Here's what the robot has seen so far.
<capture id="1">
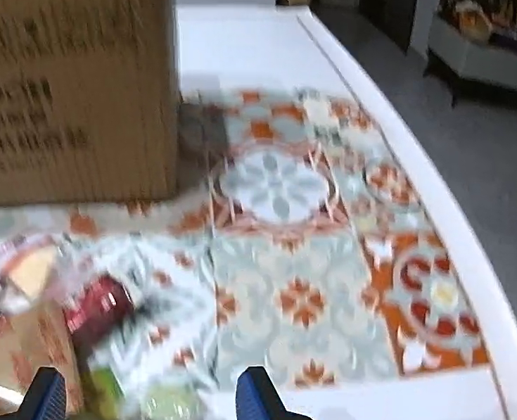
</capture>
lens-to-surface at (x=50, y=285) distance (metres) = 0.209
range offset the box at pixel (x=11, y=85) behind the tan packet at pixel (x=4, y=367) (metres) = 0.061
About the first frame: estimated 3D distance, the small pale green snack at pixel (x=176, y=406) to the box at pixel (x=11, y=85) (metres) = 0.185
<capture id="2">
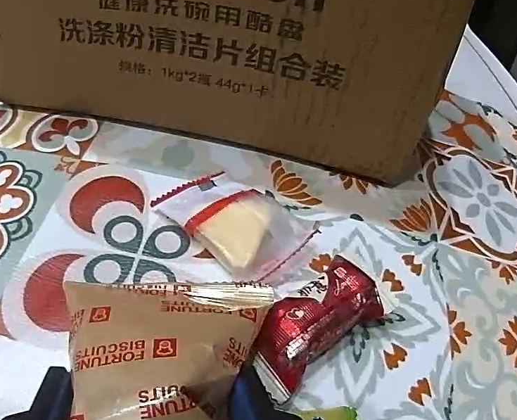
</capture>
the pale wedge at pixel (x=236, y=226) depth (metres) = 0.174
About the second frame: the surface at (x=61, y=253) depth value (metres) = 0.160
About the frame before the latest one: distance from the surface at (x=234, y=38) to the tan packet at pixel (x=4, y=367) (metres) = 0.467
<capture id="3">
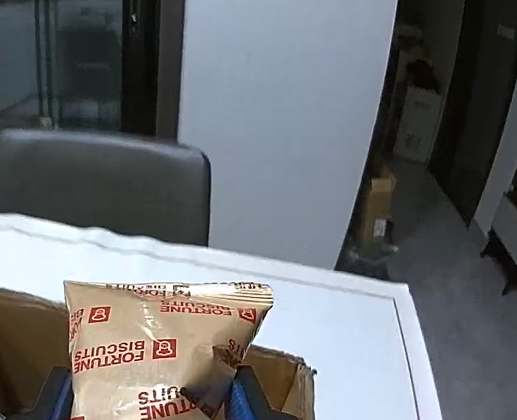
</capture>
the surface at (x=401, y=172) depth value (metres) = 3.144
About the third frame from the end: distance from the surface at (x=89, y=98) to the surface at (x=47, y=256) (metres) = 0.091
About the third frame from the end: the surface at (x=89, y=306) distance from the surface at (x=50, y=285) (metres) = 0.036
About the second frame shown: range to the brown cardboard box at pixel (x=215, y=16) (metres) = 0.172
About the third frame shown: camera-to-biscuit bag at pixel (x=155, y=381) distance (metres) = 0.096
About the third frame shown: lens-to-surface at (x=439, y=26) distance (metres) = 3.153
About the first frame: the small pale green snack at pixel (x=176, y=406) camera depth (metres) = 0.177
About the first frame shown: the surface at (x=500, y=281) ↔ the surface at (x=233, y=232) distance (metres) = 1.308
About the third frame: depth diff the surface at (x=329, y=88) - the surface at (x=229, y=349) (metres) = 1.127
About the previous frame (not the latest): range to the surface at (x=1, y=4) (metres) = 0.170
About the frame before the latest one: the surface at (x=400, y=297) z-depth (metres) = 0.180
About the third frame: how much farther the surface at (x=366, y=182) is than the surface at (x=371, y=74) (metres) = 0.208
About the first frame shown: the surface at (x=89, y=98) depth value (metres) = 0.213
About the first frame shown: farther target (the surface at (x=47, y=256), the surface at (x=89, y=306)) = surface at (x=47, y=256)
